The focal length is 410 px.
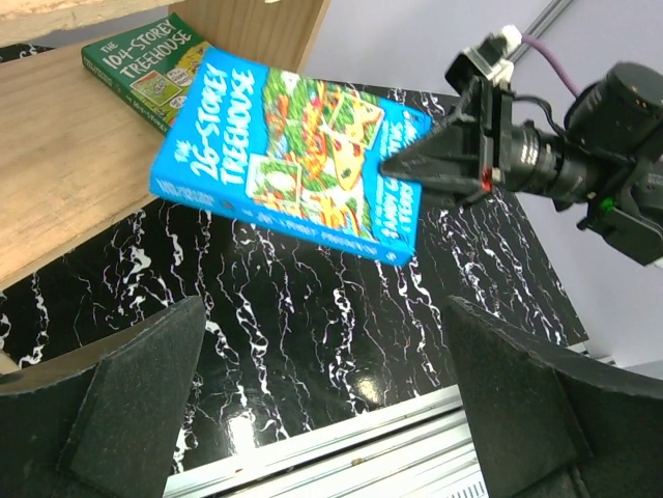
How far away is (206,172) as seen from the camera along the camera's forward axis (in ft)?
0.912

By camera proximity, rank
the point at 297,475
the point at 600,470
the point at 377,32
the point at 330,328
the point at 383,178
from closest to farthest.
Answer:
the point at 600,470
the point at 383,178
the point at 297,475
the point at 330,328
the point at 377,32

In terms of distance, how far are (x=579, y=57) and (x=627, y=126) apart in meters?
0.724

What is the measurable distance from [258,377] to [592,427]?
1.795 ft

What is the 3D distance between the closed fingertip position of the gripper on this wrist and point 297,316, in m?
0.496

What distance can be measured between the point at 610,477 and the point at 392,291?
0.667 m

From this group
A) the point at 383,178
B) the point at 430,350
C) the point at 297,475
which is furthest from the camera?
the point at 430,350

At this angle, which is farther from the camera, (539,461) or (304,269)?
(304,269)

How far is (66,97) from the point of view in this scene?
1.349ft

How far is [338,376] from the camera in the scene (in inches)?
24.35

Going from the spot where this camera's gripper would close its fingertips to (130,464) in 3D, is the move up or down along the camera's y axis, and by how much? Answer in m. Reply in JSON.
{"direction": "down", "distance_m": 0.029}

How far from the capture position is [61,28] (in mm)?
203

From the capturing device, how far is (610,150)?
0.324 metres

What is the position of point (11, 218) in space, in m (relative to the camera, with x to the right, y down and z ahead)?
(-0.274, -0.029, 0.340)

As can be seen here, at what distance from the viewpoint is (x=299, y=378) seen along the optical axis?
594 mm

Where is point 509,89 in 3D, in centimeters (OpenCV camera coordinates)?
(14.9, -13.8, 33.9)

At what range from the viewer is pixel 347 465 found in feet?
1.856

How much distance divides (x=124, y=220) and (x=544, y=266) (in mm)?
866

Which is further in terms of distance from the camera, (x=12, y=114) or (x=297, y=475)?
(x=297, y=475)

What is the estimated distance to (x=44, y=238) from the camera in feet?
1.126

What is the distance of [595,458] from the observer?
0.066 m

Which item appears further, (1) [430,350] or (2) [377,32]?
(2) [377,32]

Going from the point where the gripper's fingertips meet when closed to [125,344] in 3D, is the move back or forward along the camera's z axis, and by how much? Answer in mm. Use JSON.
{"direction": "back", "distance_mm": 55}

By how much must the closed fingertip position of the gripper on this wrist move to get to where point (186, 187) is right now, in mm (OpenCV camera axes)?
(-97, -64, 124)

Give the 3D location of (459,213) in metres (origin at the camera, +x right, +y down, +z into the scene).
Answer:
(0.280, -0.088, 0.893)

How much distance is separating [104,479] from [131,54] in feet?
1.568

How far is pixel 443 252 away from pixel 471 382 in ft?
2.383
